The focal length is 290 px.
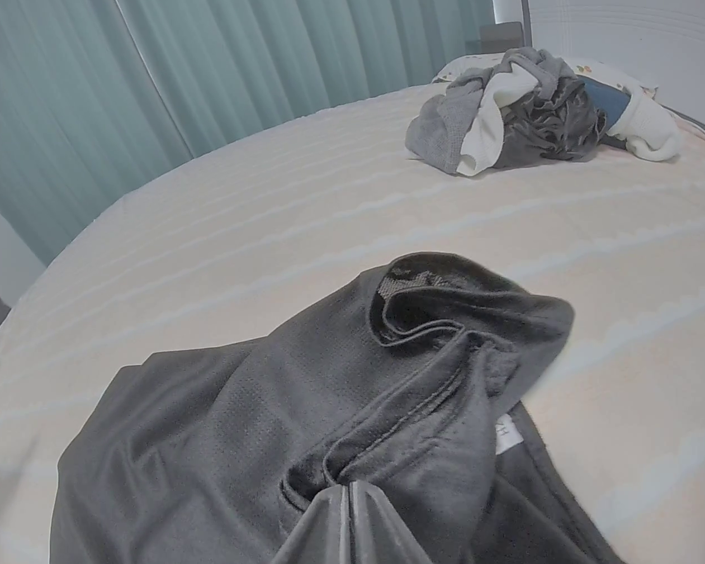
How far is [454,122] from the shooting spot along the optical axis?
1.023 feet

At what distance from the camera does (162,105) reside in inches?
49.98

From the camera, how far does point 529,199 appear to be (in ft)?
0.855

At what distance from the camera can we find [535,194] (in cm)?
26.6

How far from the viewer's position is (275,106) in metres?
1.381

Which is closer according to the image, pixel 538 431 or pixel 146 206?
pixel 538 431

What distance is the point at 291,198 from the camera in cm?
38.7

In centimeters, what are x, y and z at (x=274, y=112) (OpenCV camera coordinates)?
(-38.8, -88.8, 139.8)

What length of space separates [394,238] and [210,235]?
26.1 centimetres

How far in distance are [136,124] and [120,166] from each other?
0.951 ft

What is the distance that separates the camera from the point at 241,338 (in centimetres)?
20.3

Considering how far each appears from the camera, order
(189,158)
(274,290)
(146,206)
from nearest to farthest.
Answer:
(274,290)
(146,206)
(189,158)

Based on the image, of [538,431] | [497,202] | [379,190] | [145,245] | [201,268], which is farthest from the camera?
[145,245]

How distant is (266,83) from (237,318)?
1.528 metres

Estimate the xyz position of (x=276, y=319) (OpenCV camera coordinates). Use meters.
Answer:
(-0.056, 0.027, 0.210)

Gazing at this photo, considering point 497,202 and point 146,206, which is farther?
point 146,206

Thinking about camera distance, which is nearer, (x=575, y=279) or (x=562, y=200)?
(x=575, y=279)

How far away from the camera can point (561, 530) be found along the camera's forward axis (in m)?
0.068

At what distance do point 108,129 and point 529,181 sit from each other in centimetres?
199.7

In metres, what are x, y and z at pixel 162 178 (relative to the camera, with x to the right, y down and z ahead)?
(-0.801, -0.478, 1.103)

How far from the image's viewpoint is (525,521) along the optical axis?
0.073 meters

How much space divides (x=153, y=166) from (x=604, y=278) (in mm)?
1968

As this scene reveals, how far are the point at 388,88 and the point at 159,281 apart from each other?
1.515m
